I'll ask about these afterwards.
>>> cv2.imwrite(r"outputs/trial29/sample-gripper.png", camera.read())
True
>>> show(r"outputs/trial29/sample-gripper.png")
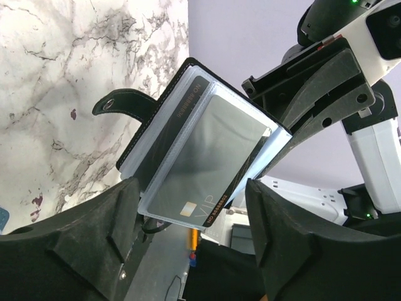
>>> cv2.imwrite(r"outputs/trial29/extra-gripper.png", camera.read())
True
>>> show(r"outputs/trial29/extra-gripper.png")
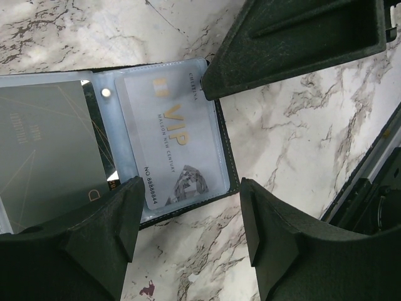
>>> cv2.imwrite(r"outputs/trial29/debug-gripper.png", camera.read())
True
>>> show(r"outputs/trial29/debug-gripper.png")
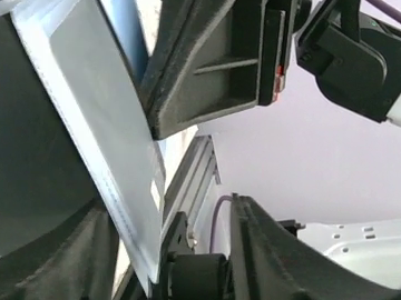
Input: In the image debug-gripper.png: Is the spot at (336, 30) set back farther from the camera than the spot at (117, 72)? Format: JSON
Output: {"answer": true}
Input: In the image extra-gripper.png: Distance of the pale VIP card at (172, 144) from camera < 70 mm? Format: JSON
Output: {"answer": false}
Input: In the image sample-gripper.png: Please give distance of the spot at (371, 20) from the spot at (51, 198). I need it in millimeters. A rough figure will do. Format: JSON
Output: {"answer_mm": 295}
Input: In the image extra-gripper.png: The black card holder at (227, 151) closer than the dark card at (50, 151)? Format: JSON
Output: {"answer": false}
